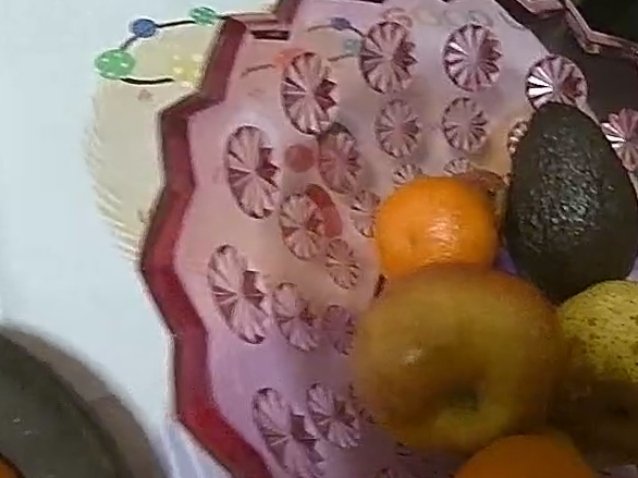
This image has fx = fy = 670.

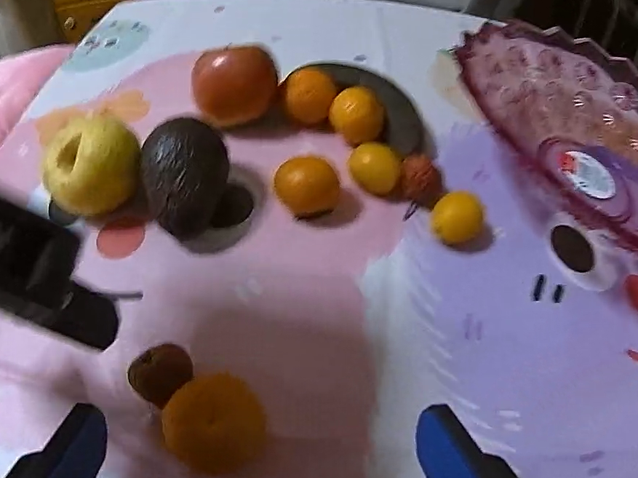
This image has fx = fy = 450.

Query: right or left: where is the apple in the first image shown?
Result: right
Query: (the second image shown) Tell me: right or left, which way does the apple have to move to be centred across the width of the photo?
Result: right
